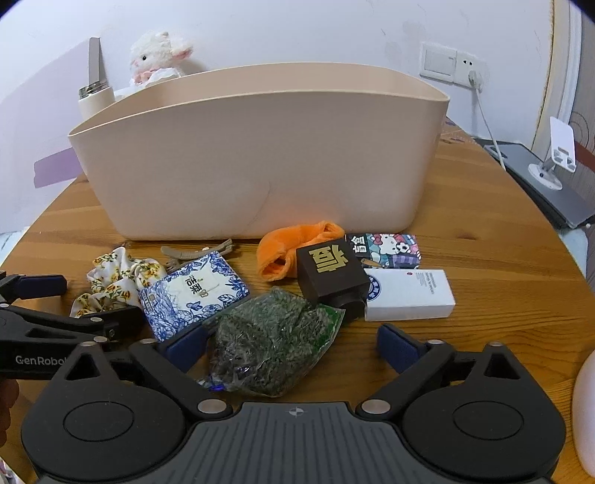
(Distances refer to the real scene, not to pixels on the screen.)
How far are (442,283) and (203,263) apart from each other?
160 mm

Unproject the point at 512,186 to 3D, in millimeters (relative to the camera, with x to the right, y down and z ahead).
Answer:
(306, -105, 298)

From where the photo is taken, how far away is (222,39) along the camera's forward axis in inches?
17.81

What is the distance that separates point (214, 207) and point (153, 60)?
0.484 metres

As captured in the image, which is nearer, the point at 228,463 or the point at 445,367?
the point at 228,463

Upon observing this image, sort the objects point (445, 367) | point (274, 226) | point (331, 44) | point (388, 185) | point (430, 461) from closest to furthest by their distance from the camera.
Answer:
1. point (430, 461)
2. point (445, 367)
3. point (388, 185)
4. point (274, 226)
5. point (331, 44)

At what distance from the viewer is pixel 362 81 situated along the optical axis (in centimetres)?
27.4

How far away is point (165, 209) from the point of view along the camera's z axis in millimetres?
188

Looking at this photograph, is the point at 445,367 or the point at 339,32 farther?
the point at 339,32

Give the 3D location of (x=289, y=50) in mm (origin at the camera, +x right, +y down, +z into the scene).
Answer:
(-18, -455, 476)

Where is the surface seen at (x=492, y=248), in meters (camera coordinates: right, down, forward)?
(0.181, -0.011, 0.211)

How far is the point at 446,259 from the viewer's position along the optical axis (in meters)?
0.203

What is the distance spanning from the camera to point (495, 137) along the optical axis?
55.3 centimetres

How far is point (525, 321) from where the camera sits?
15.5 cm

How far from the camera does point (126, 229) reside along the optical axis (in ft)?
0.683

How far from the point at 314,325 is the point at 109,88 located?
469 millimetres

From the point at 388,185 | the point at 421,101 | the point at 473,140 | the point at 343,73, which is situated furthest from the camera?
the point at 473,140

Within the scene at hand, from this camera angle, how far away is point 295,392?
5.41 inches

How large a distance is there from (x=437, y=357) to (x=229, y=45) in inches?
26.34

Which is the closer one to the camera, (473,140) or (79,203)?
(79,203)

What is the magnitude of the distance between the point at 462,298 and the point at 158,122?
234 mm

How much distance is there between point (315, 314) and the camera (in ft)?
0.459

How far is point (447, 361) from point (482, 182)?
0.328 metres
